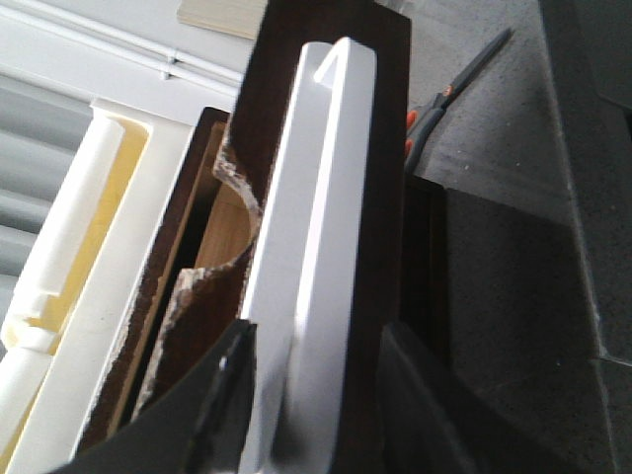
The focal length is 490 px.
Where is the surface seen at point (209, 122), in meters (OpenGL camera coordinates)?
(-0.079, 0.070, -0.362)

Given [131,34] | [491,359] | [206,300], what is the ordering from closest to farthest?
[206,300]
[491,359]
[131,34]

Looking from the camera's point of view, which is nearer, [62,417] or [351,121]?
[351,121]

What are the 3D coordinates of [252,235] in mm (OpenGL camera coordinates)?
(-22, -6, -170)

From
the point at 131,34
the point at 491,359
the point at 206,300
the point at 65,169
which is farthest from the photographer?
the point at 131,34

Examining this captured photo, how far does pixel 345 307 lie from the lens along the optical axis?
0.13m

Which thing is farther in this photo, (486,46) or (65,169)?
(65,169)

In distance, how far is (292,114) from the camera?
19.5 centimetres

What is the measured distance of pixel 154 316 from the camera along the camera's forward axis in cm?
28.2

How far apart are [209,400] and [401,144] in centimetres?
16.2

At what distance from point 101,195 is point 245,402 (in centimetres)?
26.0

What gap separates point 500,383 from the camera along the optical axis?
0.28 meters

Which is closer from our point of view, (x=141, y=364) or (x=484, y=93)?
(x=141, y=364)

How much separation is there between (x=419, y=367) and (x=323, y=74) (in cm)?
14.9

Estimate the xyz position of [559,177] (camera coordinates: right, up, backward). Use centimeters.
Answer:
(14.1, 2.3, -28.4)

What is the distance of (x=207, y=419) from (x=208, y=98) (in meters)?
1.05

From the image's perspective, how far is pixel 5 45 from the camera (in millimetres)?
953

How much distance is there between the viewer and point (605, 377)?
8.71 inches

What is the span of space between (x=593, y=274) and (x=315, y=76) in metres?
0.17

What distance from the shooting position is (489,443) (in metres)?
0.06

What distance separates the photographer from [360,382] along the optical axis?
5.49 inches

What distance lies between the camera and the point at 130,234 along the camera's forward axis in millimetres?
307

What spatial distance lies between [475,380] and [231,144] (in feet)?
0.71
